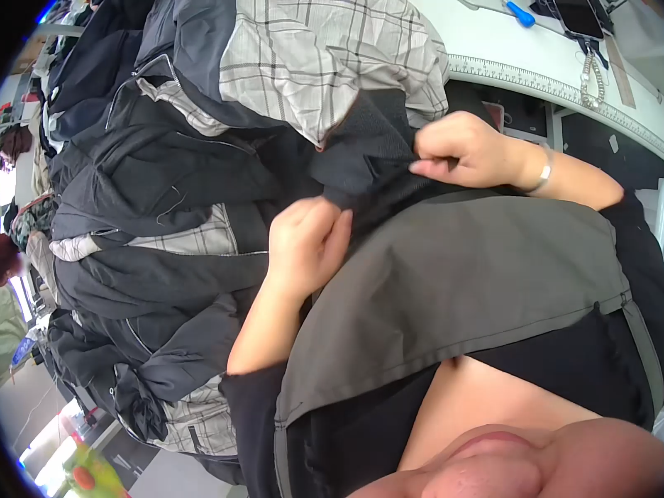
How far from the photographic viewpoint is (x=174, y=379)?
0.310 m

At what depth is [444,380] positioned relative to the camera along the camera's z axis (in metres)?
0.166

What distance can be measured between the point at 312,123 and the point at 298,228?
92 mm

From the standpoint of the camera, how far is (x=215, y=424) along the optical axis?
375mm

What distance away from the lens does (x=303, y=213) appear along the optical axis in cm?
23.1

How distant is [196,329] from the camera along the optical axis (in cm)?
34.4

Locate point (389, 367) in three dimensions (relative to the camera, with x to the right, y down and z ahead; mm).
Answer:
(38, 82, 160)

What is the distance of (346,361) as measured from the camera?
16.2cm

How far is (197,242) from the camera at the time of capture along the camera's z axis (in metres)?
0.361

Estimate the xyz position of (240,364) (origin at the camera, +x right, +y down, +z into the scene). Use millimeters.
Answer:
(-124, 150, 297)

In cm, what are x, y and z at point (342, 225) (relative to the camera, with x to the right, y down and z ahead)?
(1.0, -2.2, 24.2)

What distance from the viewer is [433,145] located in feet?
0.648

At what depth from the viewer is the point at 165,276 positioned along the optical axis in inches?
12.49
